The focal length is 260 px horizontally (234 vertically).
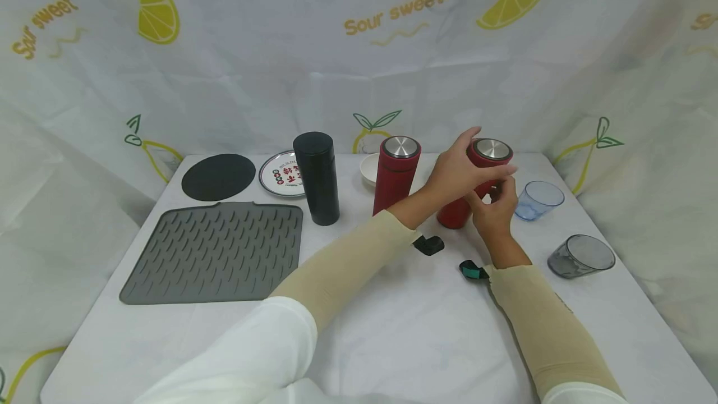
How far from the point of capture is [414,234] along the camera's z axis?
40.2 centimetres

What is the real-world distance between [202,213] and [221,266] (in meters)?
0.16

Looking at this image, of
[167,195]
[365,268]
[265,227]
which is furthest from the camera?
[167,195]

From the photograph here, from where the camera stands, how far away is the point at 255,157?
760 millimetres

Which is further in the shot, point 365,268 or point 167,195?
point 167,195

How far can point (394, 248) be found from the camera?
0.39 m

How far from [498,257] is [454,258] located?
86 millimetres

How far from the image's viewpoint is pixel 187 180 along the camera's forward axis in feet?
2.17

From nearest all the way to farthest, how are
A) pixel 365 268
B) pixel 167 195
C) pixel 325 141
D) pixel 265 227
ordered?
pixel 365 268
pixel 325 141
pixel 265 227
pixel 167 195

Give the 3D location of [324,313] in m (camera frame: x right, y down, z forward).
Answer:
(-0.037, 0.170, 0.360)

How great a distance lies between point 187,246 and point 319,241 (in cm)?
27.3

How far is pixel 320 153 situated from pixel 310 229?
0.22m

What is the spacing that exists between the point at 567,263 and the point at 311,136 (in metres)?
0.51

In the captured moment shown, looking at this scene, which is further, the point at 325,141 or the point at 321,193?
the point at 321,193

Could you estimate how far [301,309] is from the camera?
12.35 inches

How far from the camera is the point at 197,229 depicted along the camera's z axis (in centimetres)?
57.0

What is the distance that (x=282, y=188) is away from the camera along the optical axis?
2.099 ft

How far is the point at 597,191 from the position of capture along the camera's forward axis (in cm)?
58.5

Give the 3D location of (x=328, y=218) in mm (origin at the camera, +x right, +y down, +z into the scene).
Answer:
(-50, 40, 567)

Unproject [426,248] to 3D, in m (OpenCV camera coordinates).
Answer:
(0.115, 0.079, 0.402)

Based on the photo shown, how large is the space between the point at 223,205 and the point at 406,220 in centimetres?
43.8

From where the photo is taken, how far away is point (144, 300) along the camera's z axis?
474mm

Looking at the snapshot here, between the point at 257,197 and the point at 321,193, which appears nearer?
the point at 321,193
